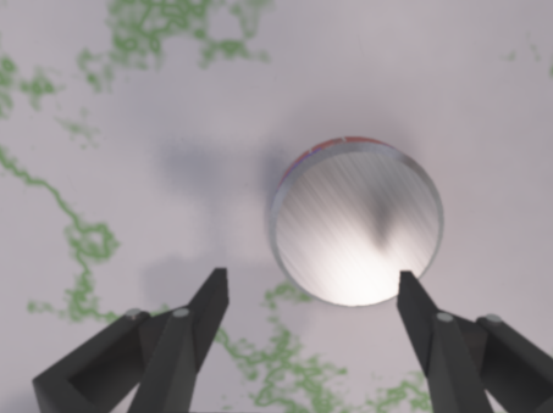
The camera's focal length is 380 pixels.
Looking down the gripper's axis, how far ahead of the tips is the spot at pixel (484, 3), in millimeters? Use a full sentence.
The forward offset of the spot at pixel (484, 3) from the gripper's fingertips along the gripper's pointing direction is 61 millimeters.
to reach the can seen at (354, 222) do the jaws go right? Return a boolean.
true
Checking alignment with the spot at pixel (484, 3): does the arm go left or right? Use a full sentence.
Relative to the gripper, the spot at pixel (484, 3) is on the right.
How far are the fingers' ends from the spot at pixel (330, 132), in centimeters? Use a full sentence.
The Euclidean distance from the gripper fingertips to the spot at pixel (330, 132) is 8.5 centimeters.
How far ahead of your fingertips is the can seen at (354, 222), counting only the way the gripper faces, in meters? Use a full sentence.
Along the tool axis, the can seen at (354, 222) sits beyond the tool tip by 0.025 meters.
